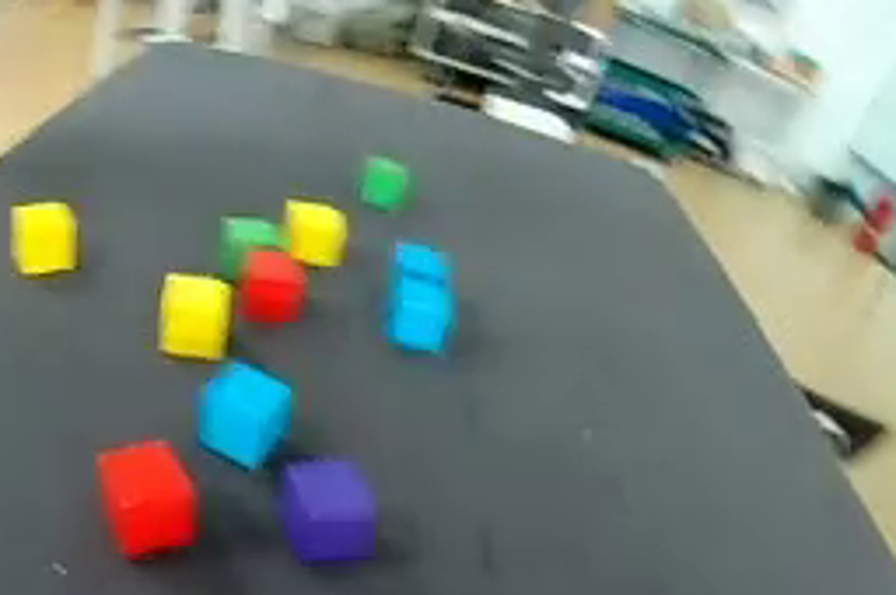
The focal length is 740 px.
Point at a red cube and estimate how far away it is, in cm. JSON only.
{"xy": [148, 491], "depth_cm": 25.1}
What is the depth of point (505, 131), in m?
0.856
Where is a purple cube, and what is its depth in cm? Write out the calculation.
Location: (327, 505)
Edges: (327, 460), (327, 565)
Size in pixels = 565 - 460 = 105 px
Real size ≈ 4.4 cm
Depth = focal length × real size / size in pixels = 740 × 4.4 / 105 = 31.0 cm
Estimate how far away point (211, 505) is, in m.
0.295
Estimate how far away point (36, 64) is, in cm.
234.4
